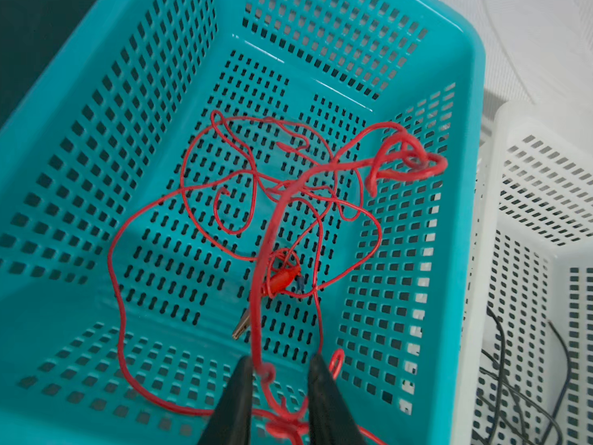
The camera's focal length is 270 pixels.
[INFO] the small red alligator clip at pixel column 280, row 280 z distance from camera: 231 millimeters
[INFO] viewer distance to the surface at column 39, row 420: 103 millimeters
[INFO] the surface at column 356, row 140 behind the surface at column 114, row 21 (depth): 156 millimeters
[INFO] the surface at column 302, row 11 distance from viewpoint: 254 millimeters
